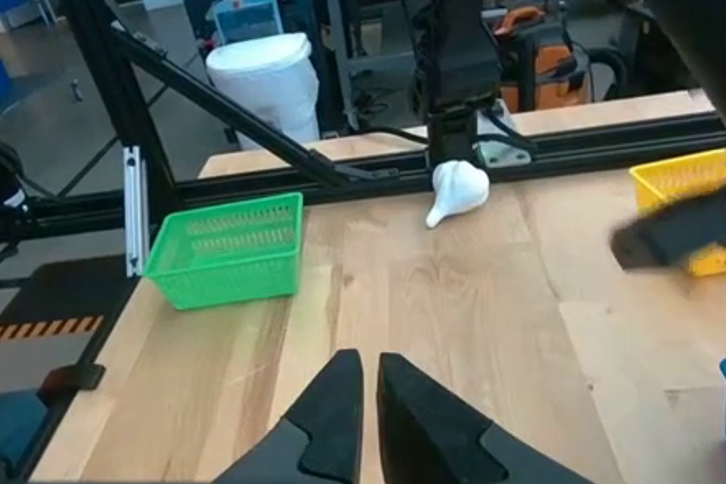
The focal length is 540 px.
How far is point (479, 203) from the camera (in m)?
0.567
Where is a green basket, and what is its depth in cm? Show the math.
Position in the image: (201, 237)
Edges: (147, 265), (300, 242)
Apparent size = √((300 − 147)² + (265 − 242)²) = 155 px
True size ≈ 16.0 cm
Distance = focal length × true size / apparent size = 540 × 16.0 / 155 = 55.7 cm
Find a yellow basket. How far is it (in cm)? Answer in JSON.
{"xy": [677, 178], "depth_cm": 48.8}
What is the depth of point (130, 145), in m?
0.625
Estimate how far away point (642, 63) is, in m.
1.982
